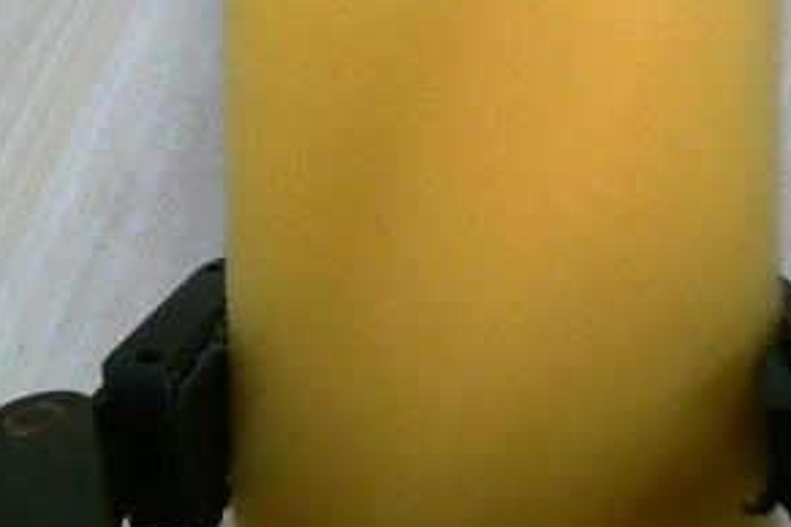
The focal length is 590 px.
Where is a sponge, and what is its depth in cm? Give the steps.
Position in the image: (504, 245)
Endpoints: (229, 253), (776, 253)
Span in pixels = 776 - 229 = 547 px
Physical span ~ 6.9 cm
Depth = focal length * physical span / span in pixels = 590 * 6.9 / 547 = 7.4 cm
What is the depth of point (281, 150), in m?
0.071
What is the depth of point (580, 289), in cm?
7.2
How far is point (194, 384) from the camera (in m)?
0.068
